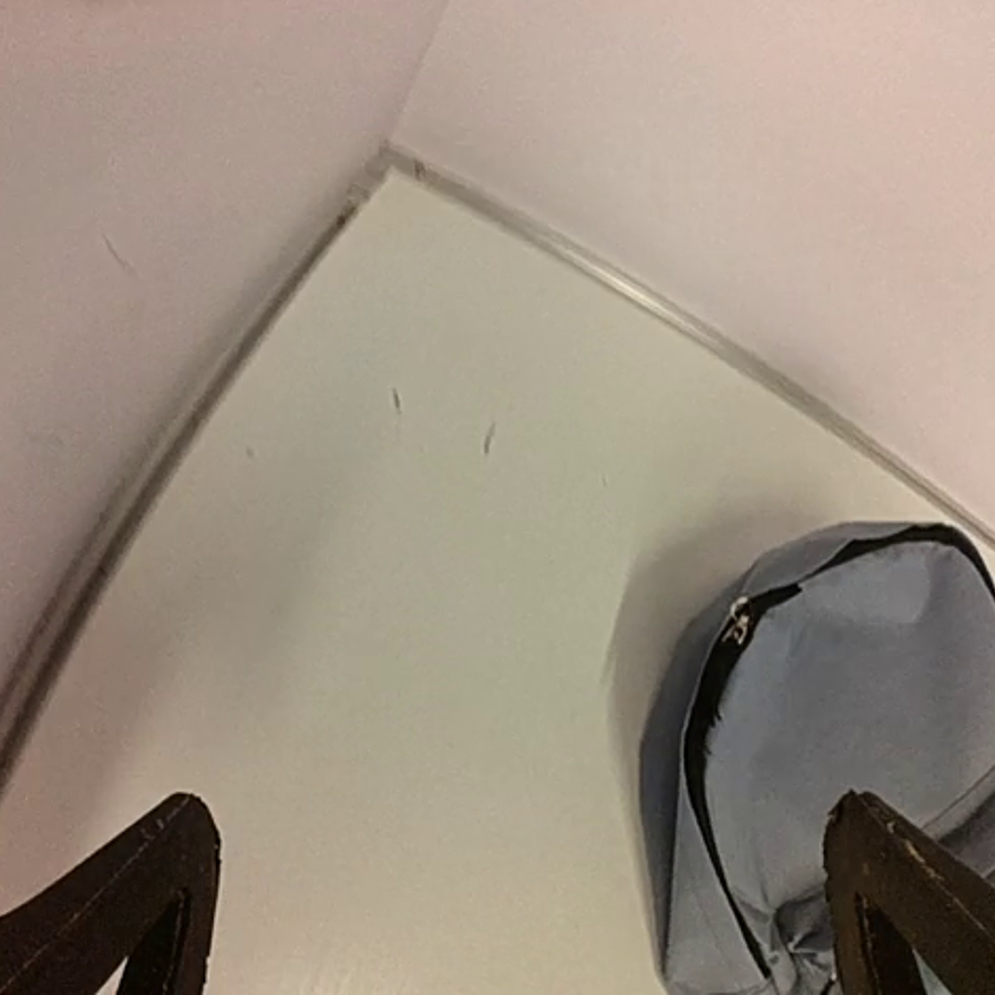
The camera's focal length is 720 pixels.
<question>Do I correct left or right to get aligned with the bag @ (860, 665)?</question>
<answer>Right, that's it.</answer>
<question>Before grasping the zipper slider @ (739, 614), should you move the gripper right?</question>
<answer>Yep.</answer>
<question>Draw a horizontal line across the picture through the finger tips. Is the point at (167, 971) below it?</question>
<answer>Yep.</answer>
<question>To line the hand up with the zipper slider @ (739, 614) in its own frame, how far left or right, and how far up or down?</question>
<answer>It's 4.3in right and 5.3in down.</answer>
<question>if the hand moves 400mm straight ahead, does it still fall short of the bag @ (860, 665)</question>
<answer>Nope.</answer>
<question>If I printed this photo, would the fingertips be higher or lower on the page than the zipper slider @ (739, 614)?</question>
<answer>The fingertips are lower in the photo.</answer>
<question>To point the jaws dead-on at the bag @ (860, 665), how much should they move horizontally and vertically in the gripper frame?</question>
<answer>It's 7.7in right and 7.2in down in the gripper's frame.</answer>
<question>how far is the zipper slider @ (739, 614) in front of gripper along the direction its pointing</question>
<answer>Close to 9.2in.</answer>
